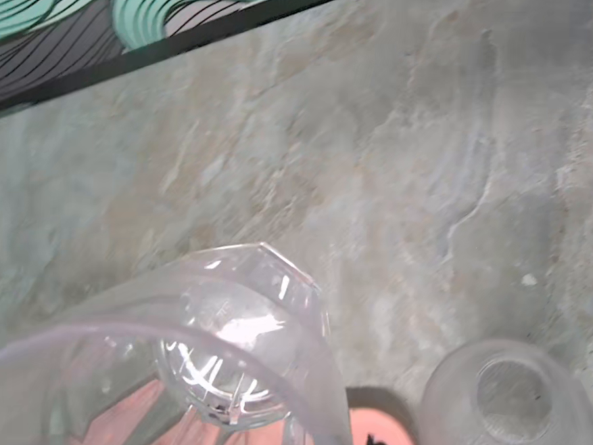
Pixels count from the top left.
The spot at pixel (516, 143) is 0 cm above the table.
